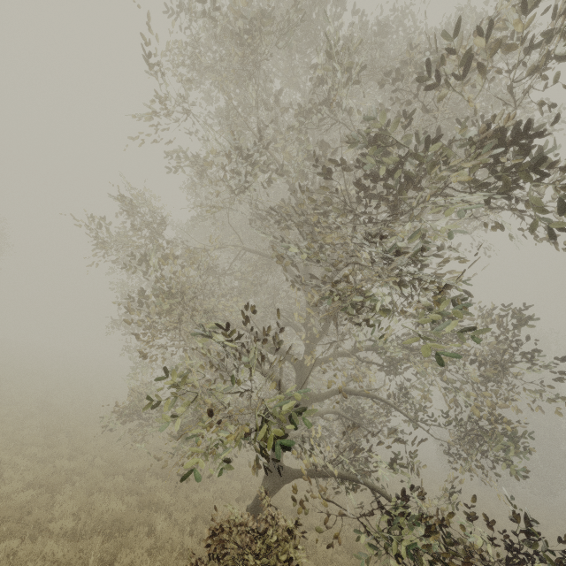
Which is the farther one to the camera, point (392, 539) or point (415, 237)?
point (392, 539)

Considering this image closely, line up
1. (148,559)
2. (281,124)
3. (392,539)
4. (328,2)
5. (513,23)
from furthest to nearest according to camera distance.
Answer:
(281,124), (328,2), (148,559), (392,539), (513,23)

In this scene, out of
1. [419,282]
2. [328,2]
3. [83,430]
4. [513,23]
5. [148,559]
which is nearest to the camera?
[513,23]

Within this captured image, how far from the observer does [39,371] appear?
81.0 ft

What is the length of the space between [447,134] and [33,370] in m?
34.1

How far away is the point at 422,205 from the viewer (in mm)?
3287

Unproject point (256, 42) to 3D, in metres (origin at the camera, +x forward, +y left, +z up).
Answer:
(5.08, 0.47, 4.33)

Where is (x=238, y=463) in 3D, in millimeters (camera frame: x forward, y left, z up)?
(14391, 2271, -9197)

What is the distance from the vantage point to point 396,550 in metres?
4.64

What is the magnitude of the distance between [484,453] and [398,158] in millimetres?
8394

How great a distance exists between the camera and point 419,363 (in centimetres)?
702

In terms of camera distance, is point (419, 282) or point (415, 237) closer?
point (415, 237)

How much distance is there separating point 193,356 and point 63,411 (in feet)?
39.7

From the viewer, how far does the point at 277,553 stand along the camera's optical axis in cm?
512

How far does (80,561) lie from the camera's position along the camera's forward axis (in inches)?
239

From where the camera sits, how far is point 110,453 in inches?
441

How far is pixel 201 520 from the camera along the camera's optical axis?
8820 mm

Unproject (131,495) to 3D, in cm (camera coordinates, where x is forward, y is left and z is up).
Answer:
(948, 508, -713)

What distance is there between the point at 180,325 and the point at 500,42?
7765 mm

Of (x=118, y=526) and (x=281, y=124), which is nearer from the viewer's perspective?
(x=118, y=526)

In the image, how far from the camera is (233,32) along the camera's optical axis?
6.62m
